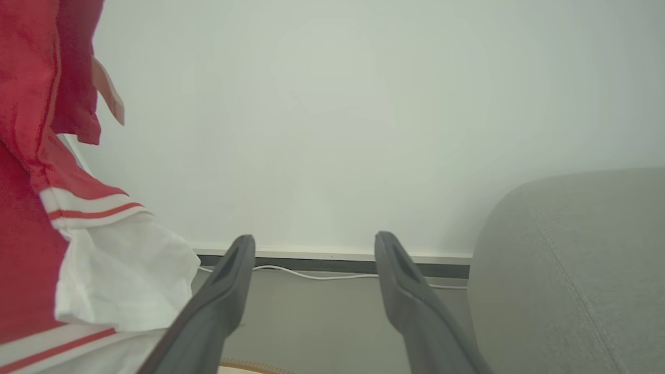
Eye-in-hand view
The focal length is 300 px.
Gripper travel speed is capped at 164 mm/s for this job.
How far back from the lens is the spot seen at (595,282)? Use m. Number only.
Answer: 0.267
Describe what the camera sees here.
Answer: Two dark gripper fingers point toward a pale wall, with red and white fabric on the left, a grey upholstered-looking piece on the right, and a white cable along the floor.
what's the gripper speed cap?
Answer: 164 mm/s
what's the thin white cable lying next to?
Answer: It's lying on the floor next to the base of the wall.
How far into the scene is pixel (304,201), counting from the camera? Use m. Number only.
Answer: 0.720
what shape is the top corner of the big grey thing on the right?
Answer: Its top corner is rounded.
